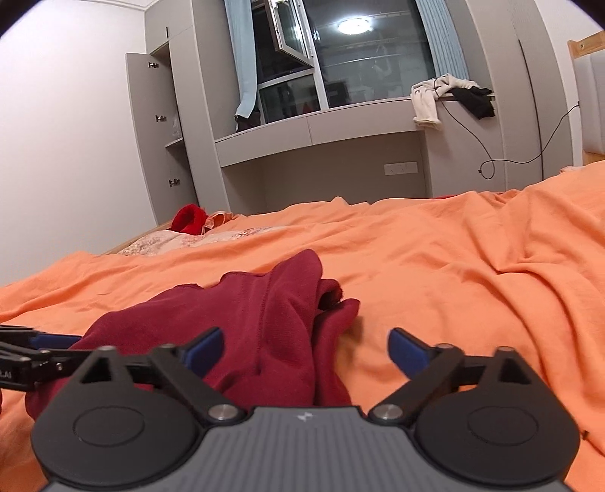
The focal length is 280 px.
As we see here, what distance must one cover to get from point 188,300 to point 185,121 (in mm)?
2004

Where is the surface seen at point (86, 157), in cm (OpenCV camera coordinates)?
(-145.7, -68.6, 132.1)

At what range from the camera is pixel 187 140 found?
5.970 ft

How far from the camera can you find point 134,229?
174.8 cm

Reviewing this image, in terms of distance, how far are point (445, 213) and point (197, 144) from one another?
1907 millimetres

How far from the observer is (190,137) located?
180.5cm

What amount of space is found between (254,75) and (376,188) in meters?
1.337

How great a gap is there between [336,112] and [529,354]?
1.618 metres

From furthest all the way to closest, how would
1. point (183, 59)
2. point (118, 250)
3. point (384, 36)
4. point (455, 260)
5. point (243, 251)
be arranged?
1. point (384, 36)
2. point (183, 59)
3. point (118, 250)
4. point (243, 251)
5. point (455, 260)

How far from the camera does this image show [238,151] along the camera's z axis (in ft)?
5.765

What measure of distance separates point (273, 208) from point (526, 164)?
6.506 ft

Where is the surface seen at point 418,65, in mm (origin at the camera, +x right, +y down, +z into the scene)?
(968, -1697, 1831)

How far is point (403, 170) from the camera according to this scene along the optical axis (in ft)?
6.358

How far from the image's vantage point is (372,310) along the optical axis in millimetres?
248

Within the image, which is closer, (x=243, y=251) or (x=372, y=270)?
(x=372, y=270)

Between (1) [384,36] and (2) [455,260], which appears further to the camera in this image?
(1) [384,36]

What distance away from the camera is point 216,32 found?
1630 millimetres

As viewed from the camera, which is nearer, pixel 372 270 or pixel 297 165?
pixel 372 270

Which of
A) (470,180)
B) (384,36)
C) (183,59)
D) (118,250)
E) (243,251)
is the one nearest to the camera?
(243,251)

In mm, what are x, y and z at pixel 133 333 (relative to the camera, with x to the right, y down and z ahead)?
(-143, 60, 193)

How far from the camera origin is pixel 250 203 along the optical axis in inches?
85.80

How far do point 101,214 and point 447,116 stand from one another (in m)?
2.219

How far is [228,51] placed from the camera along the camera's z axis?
1.805 meters
